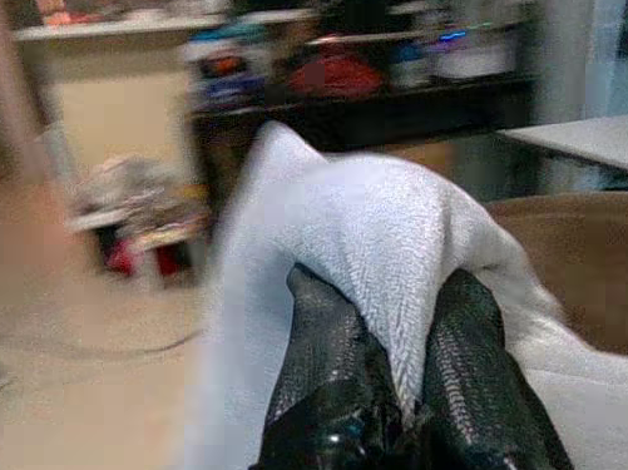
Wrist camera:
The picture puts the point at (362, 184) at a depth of 8.6 cm.
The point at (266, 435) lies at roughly 6.1 cm from the camera.
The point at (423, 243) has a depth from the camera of 7.2 cm.
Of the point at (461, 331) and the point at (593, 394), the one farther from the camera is the point at (593, 394).
